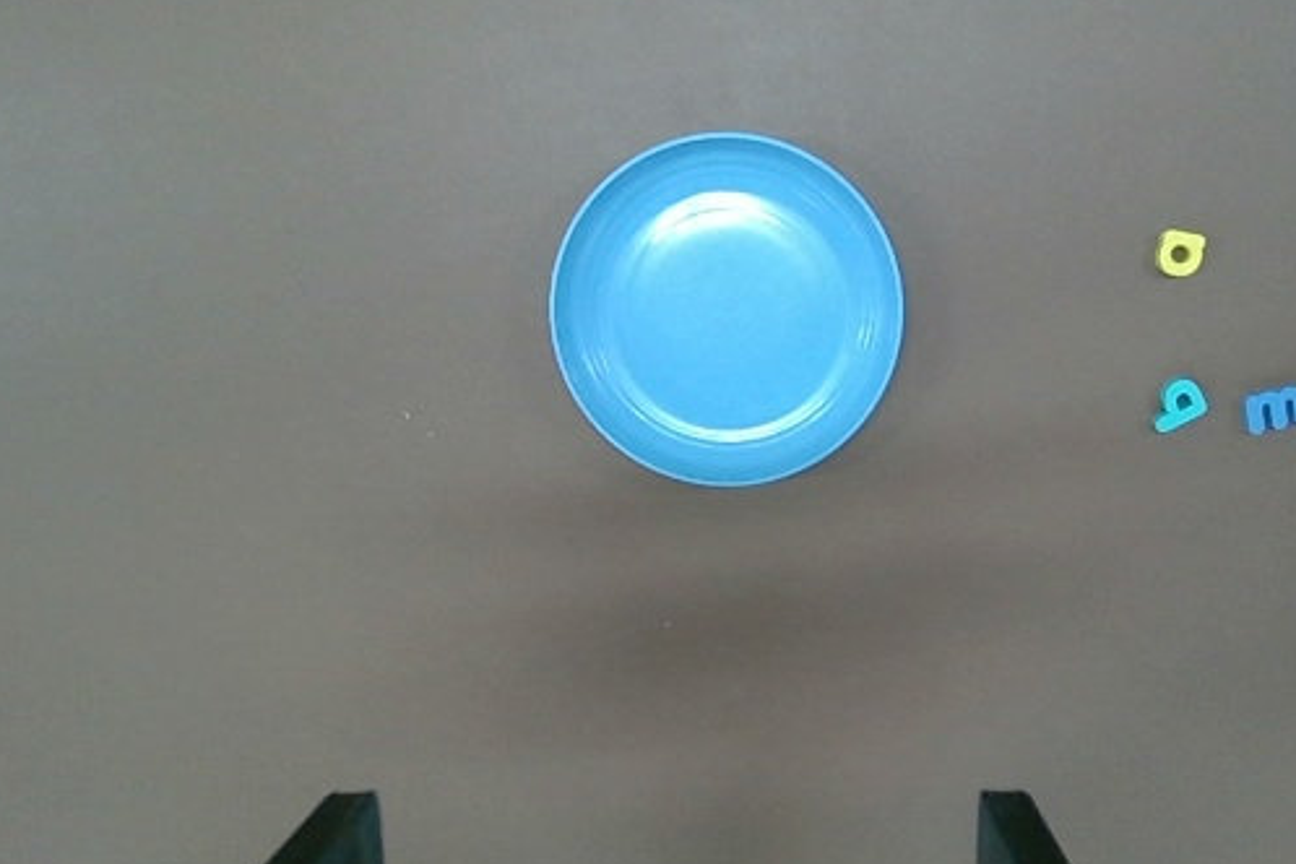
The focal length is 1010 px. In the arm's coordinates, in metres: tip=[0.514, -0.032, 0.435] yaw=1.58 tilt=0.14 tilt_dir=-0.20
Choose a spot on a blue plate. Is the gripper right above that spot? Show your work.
Blue plate: pixel (724, 303)
Where the gripper would land: (752, 370)
Gap right in the picture ≈ -0.016 m
Gap up in the picture ≈ 0.040 m
Picture right, in the arm's axes = (cos(yaw), sin(yaw)) = (cos(1.58), sin(1.58)) = (-0.009, 1.000)
Picture up, in the arm's axes = (-sin(yaw), cos(yaw)) = (-1.000, -0.009)
Move = gap right * picture right + gap up * picture up = -0.016 * (-0.009, 1.000) + 0.040 * (-1.000, -0.009) = (-0.040, -0.016) m
New position = tip + move = (0.514, -0.032) + (-0.040, -0.016) = (0.474, -0.048) m
Distance to move = sqrt((-0.040)^2 + (-0.016)^2) = 0.043 m
Lined up (within 0.02 m)? 0.043 >= 0.02, so no
